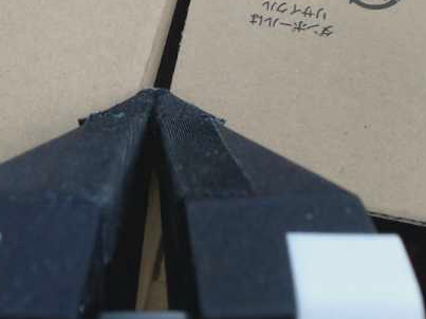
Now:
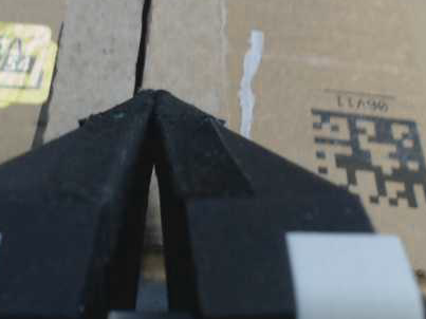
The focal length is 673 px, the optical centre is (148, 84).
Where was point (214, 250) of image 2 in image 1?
on the gripper
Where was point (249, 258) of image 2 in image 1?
on the gripper
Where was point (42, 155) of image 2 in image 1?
on the gripper
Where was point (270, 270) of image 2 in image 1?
on the gripper
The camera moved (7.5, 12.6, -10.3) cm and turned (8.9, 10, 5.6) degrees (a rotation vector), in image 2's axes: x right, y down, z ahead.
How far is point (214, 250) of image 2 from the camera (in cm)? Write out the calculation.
Match in image 1: it moves with the camera, so can't triangulate
Depth ≈ 7.1 cm
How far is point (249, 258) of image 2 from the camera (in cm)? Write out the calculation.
Match in image 1: it moves with the camera, so can't triangulate
Depth ≈ 7.0 cm
